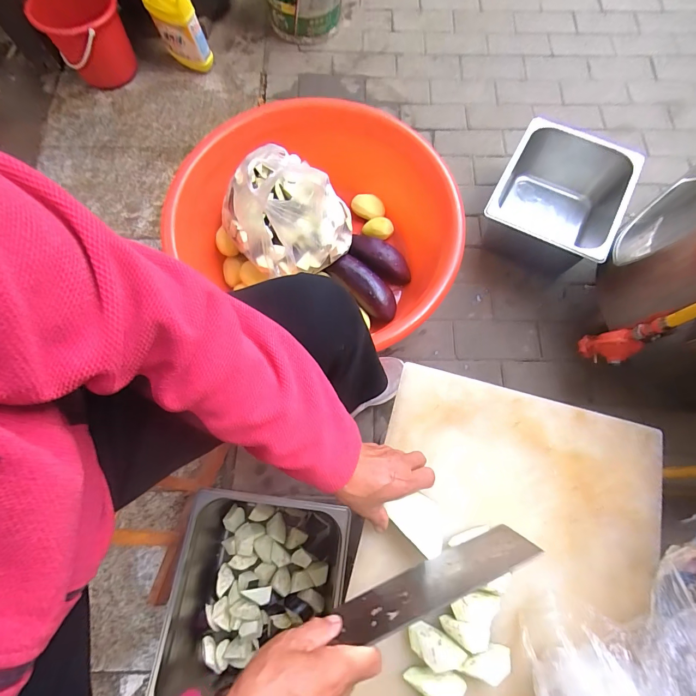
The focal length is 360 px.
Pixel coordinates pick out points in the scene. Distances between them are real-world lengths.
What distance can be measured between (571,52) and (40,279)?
5.363ft

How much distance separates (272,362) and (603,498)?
0.456m

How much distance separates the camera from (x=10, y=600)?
190 millimetres

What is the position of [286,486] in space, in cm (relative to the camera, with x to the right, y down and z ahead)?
(-12.7, 28.8, 75.1)

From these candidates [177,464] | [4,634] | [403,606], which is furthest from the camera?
[177,464]

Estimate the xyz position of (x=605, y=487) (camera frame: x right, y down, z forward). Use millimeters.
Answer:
(333, 181, 468)

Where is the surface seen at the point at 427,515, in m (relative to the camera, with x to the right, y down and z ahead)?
(0.096, 0.203, 0.438)

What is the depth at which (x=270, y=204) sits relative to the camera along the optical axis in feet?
2.121

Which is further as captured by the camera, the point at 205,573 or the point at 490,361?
the point at 490,361

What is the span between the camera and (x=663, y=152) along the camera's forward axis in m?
1.059

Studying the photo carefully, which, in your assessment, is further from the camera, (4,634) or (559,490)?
(559,490)

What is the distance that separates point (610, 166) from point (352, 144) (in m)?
0.620

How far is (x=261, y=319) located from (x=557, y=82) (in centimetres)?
137.5

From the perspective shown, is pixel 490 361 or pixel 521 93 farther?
pixel 521 93

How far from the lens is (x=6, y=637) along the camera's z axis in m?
0.186

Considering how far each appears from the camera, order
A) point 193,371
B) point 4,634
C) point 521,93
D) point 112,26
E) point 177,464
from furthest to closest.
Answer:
point 521,93 → point 112,26 → point 177,464 → point 193,371 → point 4,634

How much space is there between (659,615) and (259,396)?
1.542ft

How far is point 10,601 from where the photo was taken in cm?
19.0

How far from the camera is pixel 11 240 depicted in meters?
0.171

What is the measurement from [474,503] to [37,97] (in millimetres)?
1505

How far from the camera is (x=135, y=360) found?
9.64 inches

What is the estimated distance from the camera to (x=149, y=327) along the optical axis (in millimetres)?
234

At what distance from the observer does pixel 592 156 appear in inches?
34.74
